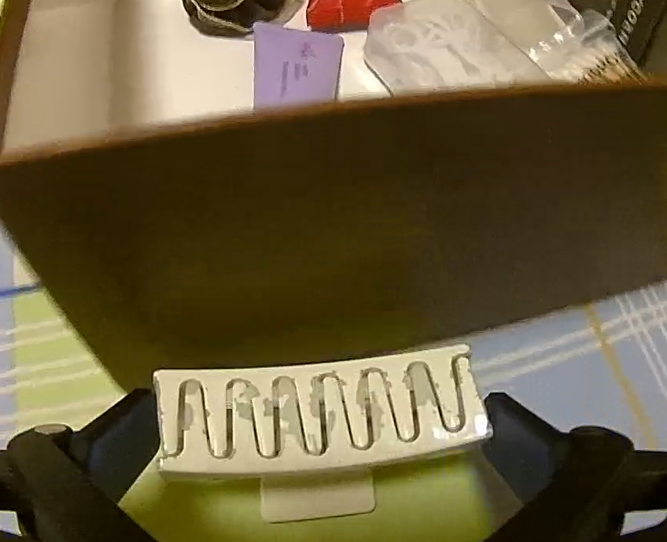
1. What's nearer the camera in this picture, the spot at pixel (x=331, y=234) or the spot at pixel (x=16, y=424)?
the spot at pixel (x=331, y=234)
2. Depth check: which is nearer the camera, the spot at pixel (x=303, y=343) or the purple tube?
the spot at pixel (x=303, y=343)
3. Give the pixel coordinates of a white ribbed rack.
(x=318, y=414)
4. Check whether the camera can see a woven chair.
no
